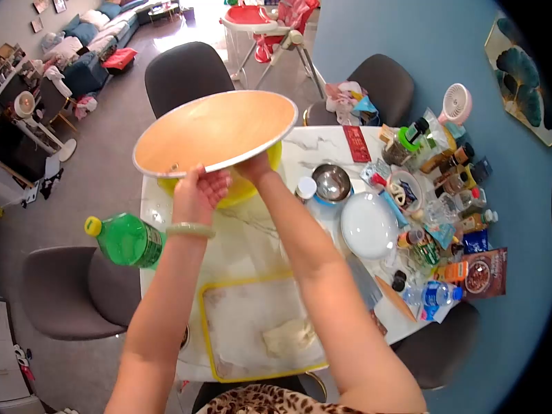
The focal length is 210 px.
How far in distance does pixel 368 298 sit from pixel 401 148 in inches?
19.79

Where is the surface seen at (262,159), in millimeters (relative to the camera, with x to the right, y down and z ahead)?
(-27, -99, 438)

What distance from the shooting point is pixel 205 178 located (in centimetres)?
34.1

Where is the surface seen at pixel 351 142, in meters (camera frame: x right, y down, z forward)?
(0.281, -0.229, 0.716)

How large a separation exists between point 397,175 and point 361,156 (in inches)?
5.86

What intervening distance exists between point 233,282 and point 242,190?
10.01 inches

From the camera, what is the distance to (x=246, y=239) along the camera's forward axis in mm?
578

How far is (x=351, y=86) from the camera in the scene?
1.081 meters

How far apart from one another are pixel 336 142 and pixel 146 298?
72.0 cm

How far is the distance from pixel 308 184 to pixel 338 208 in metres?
0.155

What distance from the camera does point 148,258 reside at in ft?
1.149

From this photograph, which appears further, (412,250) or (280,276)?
(412,250)

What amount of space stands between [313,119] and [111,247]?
46.24 inches

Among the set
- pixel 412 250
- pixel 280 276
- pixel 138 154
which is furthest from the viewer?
pixel 412 250

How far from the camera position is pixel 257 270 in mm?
536

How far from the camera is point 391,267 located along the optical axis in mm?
590

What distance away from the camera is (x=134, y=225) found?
1.071 ft

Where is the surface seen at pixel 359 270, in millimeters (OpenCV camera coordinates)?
(252, 184, 575)

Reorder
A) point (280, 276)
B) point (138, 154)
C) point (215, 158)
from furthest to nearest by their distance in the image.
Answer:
point (280, 276) → point (138, 154) → point (215, 158)

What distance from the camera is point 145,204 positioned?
58.0 centimetres

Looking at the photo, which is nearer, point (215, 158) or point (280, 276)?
point (215, 158)

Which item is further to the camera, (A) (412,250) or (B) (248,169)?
(A) (412,250)

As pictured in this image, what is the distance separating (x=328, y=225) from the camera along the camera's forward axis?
2.012 ft
